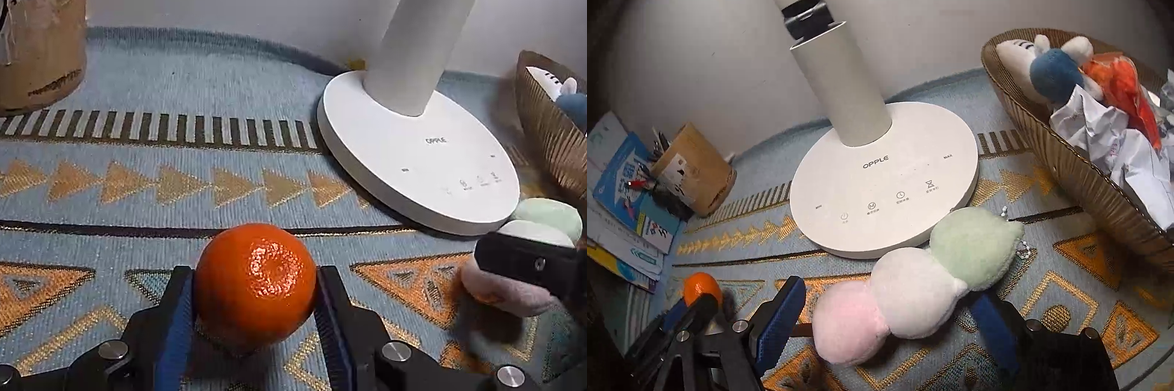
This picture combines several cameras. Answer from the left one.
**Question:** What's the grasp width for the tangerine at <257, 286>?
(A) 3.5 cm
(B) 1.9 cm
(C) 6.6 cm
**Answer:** (A)

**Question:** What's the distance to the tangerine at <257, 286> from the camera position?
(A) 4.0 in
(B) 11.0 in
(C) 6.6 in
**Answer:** (A)

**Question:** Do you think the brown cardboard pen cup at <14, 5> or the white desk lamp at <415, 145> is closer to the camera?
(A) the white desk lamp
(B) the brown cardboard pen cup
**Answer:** (B)

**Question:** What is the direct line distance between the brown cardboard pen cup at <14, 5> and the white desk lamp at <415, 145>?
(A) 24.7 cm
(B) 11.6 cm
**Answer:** (A)

